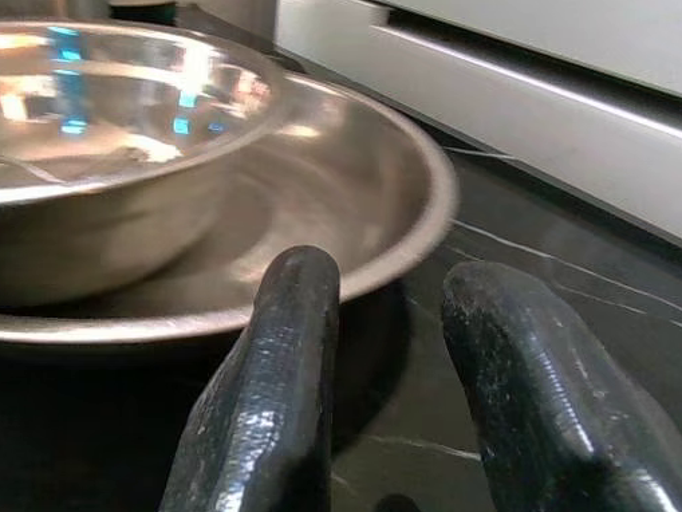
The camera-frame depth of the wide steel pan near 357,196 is 20 cm.
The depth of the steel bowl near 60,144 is 19 cm.
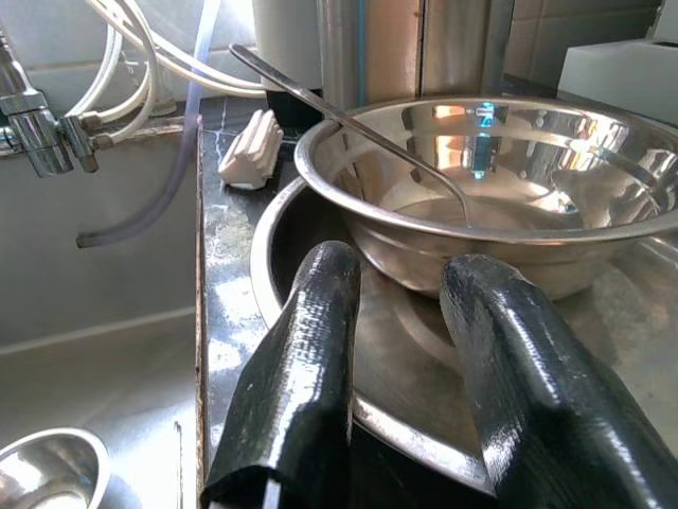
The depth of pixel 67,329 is 49 cm.
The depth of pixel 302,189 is 18 cm.
